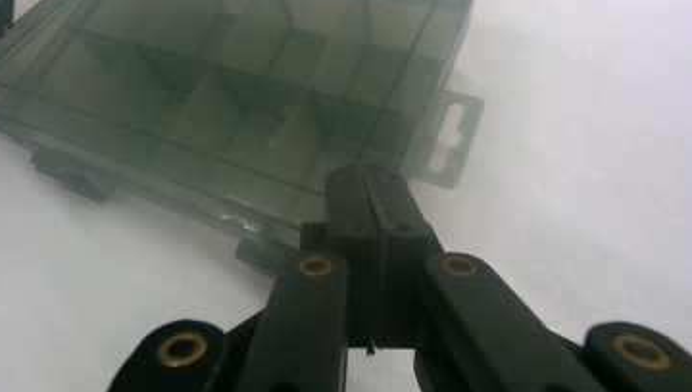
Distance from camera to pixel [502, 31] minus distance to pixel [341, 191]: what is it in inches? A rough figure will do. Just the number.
5
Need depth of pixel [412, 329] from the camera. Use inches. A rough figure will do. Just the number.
3
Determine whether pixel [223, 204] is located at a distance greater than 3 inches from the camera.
Yes.
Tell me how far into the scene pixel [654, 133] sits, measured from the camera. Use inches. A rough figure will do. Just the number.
8
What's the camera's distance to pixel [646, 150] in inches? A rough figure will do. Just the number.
7
